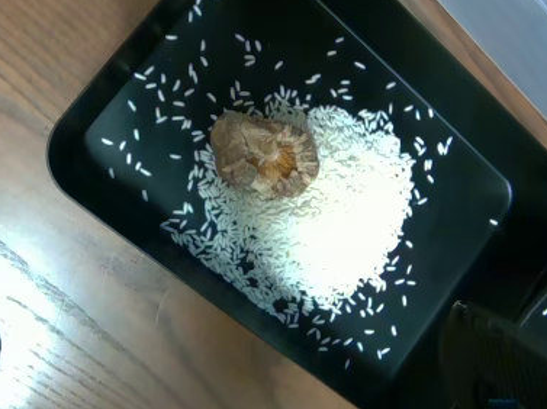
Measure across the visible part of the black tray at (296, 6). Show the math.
Actual size: about 29.1 cm
Edges: (145, 20), (517, 312)
Size in the image = sqrt((517 - 145)^2 + (312 - 20)^2) = 473 px
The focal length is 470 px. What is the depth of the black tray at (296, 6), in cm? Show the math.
Depth = focal length * actual size / size in the image = 470 * 29.1 / 473 = 28.9 cm
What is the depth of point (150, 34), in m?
0.260
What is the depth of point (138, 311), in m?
0.272
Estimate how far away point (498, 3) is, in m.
0.269
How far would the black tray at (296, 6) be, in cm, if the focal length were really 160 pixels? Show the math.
Depth = focal length * actual size / size in the image = 160 * 29.1 / 473 = 9.8 cm
